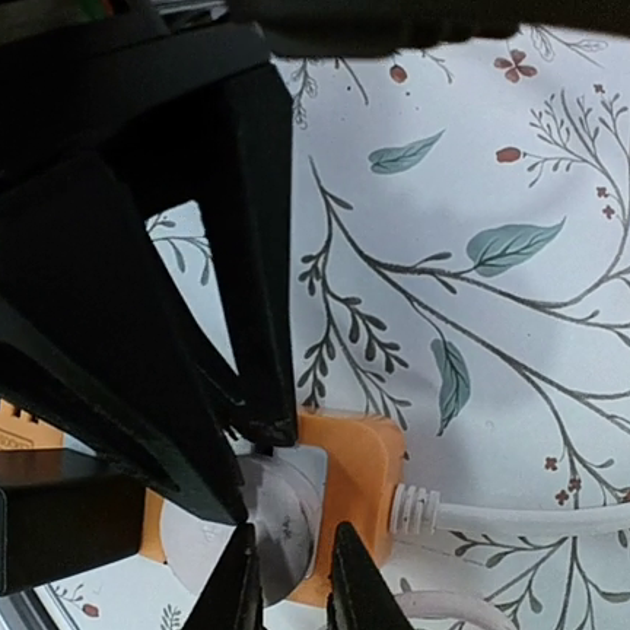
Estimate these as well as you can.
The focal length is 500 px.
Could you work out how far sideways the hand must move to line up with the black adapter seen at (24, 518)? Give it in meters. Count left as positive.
+0.056
